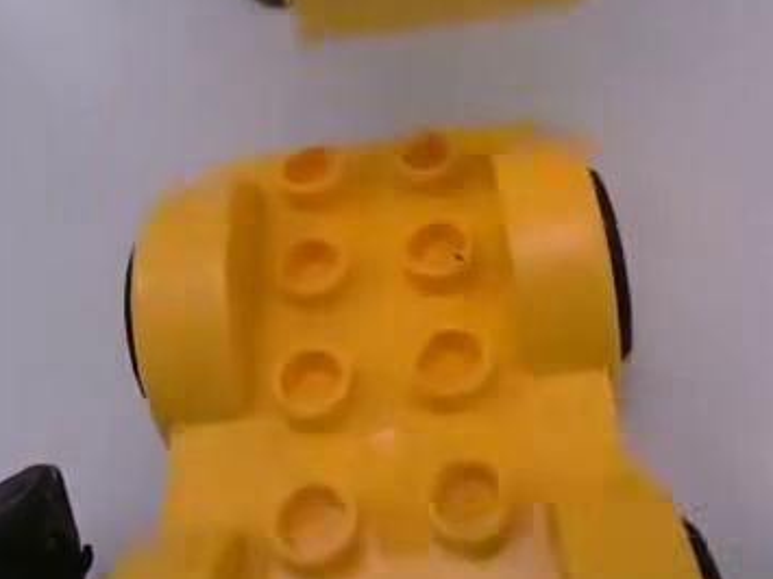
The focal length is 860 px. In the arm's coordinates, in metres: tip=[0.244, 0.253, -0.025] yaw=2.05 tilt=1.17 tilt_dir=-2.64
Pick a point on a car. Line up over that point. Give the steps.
Car: pixel (388, 429)
Where the gripper would land: (472, 512)
Offset right in the picture ≈ -0.010 m
Offset up in the picture ≈ 0.007 m
Picture right, in the arm's axes = (cos(yaw), sin(yaw)) = (cos(2.05), sin(2.05)) = (-0.461, 0.887)
Picture up, in the arm's axes = (-sin(yaw), cos(yaw)) = (-0.887, -0.461)
Move = offset right × picture right + offset up × picture up = -0.010 × (-0.461, 0.887) + 0.007 × (-0.887, -0.461) = (-0.002, -0.012) m
Target = tip + move = (0.244, 0.253) + (-0.002, -0.012) = (0.242, 0.241) m
Length of the move = √((-0.002)² + (-0.012)²) = 0.012 m
Lined up to begin with (within 0.02 m)? 0.012 < 0.02, so yes
